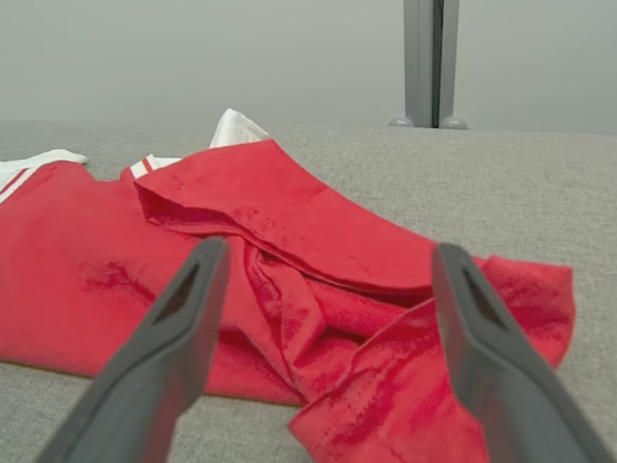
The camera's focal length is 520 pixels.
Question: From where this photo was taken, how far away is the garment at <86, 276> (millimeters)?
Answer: 247

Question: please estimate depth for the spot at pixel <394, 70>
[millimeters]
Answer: 660

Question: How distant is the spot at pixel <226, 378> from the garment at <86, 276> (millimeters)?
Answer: 92

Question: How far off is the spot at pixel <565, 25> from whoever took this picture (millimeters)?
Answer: 569

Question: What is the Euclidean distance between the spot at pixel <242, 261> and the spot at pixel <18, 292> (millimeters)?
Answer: 111

